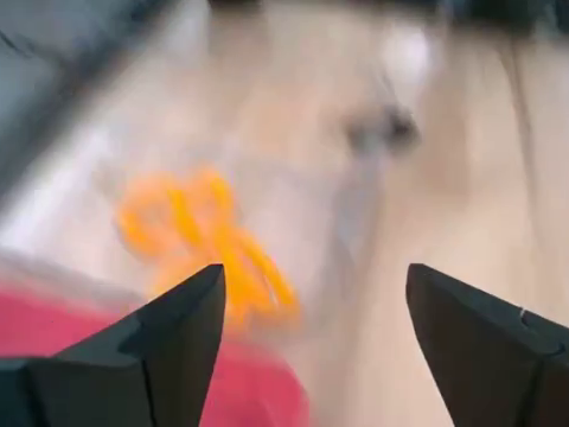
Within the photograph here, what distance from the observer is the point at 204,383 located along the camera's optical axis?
8.7cm

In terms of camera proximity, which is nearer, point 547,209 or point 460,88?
point 547,209

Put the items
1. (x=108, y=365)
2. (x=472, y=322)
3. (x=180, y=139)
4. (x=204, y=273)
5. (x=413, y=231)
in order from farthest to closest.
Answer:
(x=180, y=139) → (x=413, y=231) → (x=204, y=273) → (x=472, y=322) → (x=108, y=365)

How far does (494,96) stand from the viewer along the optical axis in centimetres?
38.0

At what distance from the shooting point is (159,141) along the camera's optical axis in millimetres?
322

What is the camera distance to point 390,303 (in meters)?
0.252

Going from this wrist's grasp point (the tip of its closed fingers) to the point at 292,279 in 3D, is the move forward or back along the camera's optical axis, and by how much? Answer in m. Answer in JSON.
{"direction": "forward", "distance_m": 0.148}

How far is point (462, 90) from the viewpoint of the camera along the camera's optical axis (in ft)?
1.257

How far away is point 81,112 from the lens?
337 millimetres

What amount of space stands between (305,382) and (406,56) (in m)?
0.348

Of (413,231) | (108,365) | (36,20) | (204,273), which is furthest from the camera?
(36,20)

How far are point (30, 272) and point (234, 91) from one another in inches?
8.88

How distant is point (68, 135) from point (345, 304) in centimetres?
26.3

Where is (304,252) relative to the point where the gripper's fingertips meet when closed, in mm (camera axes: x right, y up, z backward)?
(4, -7, -161)

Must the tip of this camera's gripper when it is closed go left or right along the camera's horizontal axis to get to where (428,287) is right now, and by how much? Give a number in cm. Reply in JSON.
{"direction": "right", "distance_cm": 2.5}

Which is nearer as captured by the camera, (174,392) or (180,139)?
(174,392)

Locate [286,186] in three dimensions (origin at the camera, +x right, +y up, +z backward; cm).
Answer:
(0.1, 2.1, -30.3)

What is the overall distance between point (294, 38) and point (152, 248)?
0.284m

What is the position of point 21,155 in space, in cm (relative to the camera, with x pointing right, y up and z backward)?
(-20.5, 4.5, -29.8)

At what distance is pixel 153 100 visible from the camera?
351mm

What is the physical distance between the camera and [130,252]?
0.850ft

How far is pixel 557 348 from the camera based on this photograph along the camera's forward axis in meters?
0.061

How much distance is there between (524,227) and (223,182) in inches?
9.23

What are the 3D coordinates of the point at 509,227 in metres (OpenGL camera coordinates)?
(0.171, -0.010, -0.291)

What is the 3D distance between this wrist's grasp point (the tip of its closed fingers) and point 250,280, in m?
0.143

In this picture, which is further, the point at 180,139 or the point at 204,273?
the point at 180,139

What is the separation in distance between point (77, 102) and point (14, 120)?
5.2 cm
